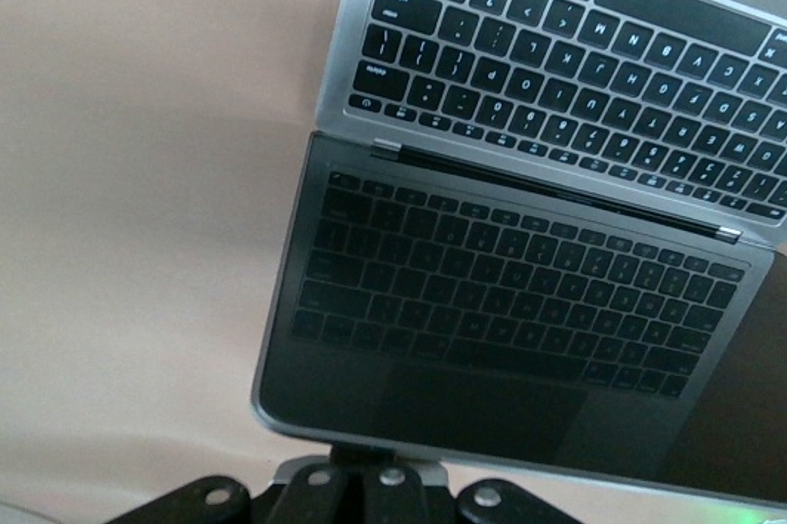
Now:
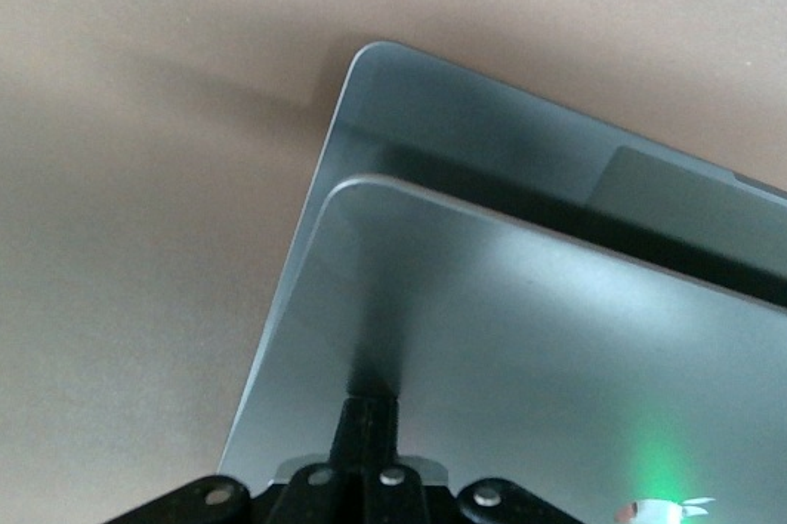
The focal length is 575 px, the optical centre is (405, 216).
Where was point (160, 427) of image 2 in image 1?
[274, 42]
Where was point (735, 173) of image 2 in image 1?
out of view
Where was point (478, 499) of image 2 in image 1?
on the gripper
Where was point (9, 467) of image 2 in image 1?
[157, 89]
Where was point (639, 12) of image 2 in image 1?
out of view
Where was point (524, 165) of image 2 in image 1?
out of view
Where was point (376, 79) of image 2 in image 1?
out of view
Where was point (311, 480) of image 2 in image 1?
on the gripper
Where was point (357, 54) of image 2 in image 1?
out of view
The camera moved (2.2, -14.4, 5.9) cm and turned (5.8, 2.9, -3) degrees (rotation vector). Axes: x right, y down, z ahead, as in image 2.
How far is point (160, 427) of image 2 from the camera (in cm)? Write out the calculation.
Match in image 1: (274, 42)
Lens distortion: small
Corrected for the turn = (274, 42) rotated by (-5.8, -2.9, 3) degrees = (254, 95)
Parallax in y = 95 - 427 = -332 px
Pixels from centre = 95 - 216 = -121 px
Depth = (focal length * move down - pixels from centre * move ahead) / parallax = (575 * (-14.4) - (-121) * 5.9) / (-332) = (-8280 - (-713.9)) / (-332) = -7566.1 / (-332) = 22.8 cm
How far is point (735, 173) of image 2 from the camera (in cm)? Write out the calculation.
Match in image 1: out of view, so can't triangulate
Estimated depth ≈ 18.8 cm
